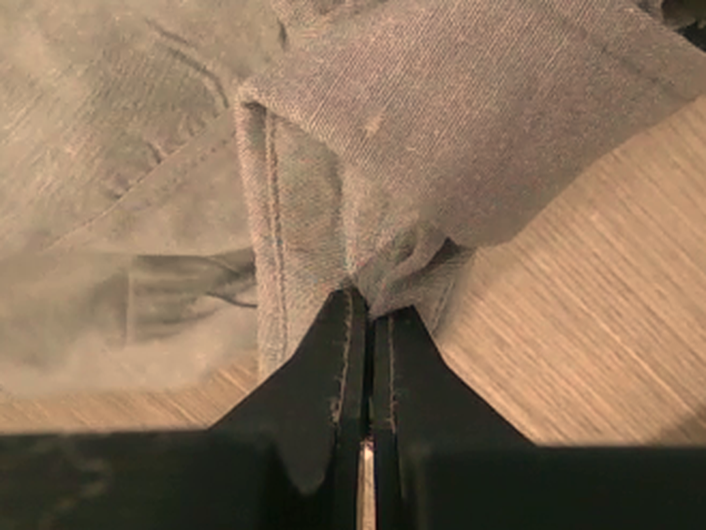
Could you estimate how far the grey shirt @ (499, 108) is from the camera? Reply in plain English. It's about 13.0 centimetres away.
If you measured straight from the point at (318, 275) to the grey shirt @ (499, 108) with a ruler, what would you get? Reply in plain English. The distance is about 4.2 centimetres.
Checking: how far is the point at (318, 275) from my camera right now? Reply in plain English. Depth: 14.6 centimetres.
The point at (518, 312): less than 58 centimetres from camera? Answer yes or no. Yes
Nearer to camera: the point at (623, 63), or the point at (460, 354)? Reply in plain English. Closer: the point at (623, 63)
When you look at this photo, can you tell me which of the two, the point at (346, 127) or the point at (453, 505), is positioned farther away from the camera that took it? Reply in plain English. The point at (346, 127), it's more distant.
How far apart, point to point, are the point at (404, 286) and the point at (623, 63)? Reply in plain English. 5.1 centimetres or so.
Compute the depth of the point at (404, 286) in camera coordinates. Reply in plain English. I'd say 13.4 centimetres.
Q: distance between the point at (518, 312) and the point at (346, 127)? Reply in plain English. It's about 11.8 centimetres.
